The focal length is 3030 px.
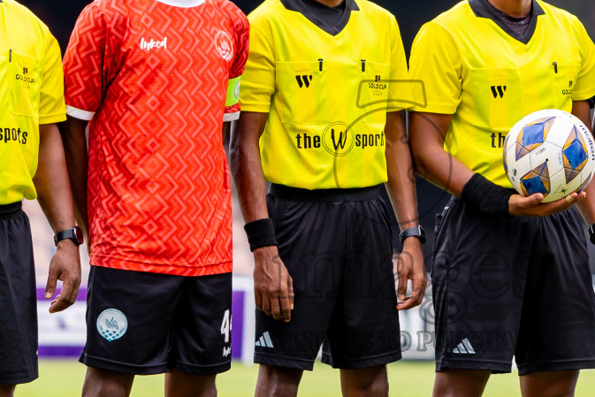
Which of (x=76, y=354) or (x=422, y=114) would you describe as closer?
(x=422, y=114)

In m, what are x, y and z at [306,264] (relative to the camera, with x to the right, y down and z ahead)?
(0.03, 0.20, 9.15)

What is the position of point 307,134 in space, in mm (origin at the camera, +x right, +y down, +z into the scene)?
(29, -193, 9178)

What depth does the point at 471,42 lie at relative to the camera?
940 centimetres

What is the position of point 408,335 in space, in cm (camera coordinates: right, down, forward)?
(100, 124, 2737)

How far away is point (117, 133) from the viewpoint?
891 centimetres

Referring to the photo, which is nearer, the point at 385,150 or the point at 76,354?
the point at 385,150

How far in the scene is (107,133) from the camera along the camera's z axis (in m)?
8.96

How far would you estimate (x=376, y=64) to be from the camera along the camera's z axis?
941 cm

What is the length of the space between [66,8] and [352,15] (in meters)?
34.5

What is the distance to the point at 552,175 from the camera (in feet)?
29.2

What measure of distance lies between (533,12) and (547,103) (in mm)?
402

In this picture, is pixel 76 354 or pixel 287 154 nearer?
pixel 287 154

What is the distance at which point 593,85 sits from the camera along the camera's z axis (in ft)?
32.1

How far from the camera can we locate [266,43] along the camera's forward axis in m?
9.22

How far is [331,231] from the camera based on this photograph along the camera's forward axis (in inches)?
362

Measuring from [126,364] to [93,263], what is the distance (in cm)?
31

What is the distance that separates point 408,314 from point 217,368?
18647 millimetres

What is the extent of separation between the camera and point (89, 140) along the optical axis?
9.18 meters

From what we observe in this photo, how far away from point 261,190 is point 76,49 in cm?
70

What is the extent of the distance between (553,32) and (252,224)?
4.05 feet
